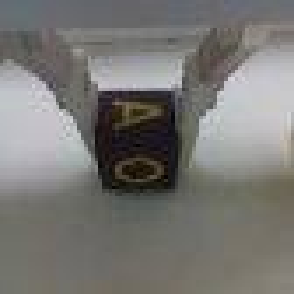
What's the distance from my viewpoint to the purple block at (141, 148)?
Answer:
15.8 cm
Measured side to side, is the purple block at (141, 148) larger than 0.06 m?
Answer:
No
